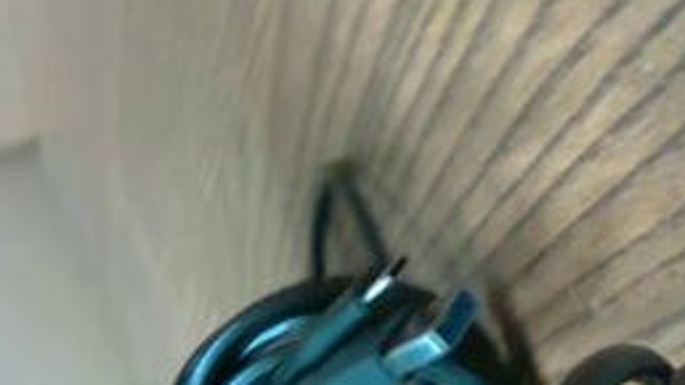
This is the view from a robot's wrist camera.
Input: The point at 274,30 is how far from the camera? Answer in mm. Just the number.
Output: 252
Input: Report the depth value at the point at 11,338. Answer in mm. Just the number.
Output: 889
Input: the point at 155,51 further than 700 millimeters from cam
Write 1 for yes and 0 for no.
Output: 0
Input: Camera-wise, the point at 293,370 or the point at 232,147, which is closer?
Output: point at 293,370
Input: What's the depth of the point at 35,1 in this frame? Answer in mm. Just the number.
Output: 603
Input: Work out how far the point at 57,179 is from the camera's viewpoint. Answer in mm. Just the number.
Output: 866
